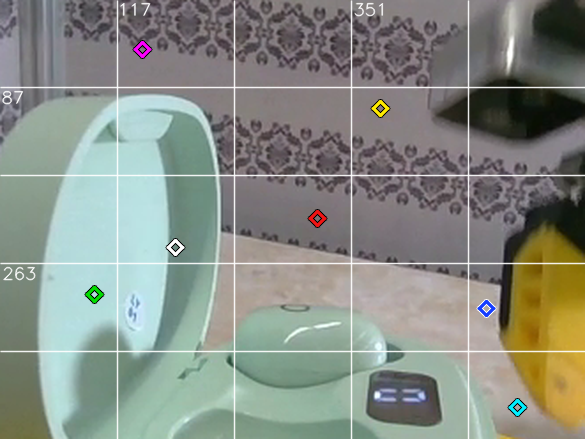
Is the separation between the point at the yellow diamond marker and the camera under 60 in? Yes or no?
yes
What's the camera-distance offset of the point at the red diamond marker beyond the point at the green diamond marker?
approx. 28.3 in
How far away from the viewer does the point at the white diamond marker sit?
approx. 5.0 in
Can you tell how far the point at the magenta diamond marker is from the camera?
approx. 31.9 in
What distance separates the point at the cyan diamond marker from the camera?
approx. 19.6 in
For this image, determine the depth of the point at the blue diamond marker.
approx. 25.3 in
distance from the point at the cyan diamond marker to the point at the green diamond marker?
approx. 18.1 in
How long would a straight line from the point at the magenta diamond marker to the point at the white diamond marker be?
approx. 28.7 in
